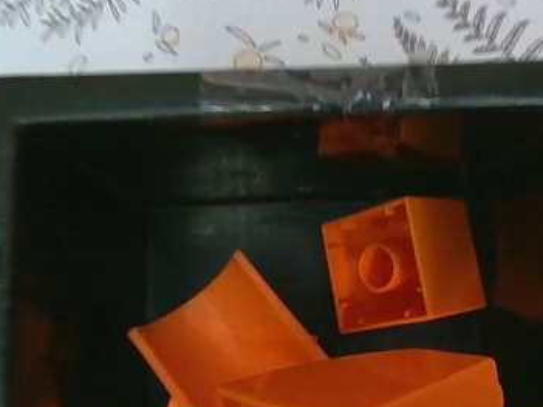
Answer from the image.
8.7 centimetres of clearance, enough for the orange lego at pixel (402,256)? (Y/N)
Y
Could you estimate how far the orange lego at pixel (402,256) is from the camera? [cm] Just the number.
16.1
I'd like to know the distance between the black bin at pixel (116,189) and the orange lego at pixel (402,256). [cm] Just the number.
7.6
